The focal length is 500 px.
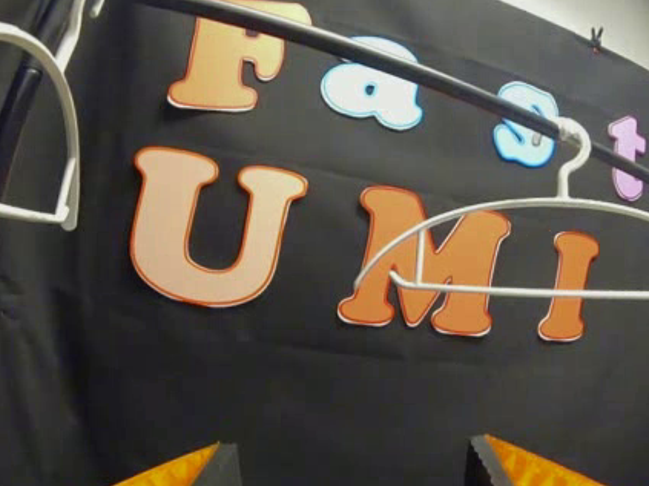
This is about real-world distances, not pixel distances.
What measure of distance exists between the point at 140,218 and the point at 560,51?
1196 millimetres

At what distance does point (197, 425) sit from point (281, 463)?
0.635ft

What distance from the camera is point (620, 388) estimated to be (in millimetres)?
1071

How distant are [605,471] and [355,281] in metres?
0.943

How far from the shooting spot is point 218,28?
0.944m

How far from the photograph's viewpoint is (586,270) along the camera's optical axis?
1.091 meters

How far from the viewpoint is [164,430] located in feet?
2.945

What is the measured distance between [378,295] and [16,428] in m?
0.819

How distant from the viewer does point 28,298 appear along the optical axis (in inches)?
33.64

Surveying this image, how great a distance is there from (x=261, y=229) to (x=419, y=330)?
39.7 centimetres

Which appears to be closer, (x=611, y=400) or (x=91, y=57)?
(x=91, y=57)

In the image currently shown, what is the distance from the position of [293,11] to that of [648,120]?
1.107 m

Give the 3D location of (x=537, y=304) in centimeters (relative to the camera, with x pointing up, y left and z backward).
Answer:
(-16.3, -48.3, -103.5)

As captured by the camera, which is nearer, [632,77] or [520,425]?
[520,425]

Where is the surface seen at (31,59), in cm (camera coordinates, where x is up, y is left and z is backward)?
(12.3, 17.9, -23.9)

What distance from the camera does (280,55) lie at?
0.968 metres

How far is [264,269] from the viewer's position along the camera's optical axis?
934mm

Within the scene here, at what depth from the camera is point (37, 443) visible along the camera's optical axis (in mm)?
827

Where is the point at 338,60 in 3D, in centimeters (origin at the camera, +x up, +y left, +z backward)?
(44.9, -2.6, -99.7)

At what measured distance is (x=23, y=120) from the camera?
0.792 ft
